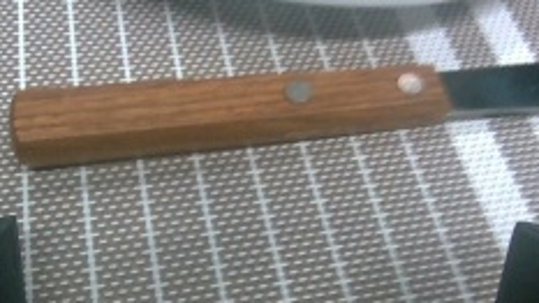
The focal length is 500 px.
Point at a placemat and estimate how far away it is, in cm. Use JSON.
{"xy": [250, 274], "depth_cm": 10.5}
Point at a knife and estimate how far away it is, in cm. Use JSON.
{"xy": [149, 119], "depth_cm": 10.6}
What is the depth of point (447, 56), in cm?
13.4
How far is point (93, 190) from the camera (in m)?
0.110
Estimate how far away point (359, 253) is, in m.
0.108
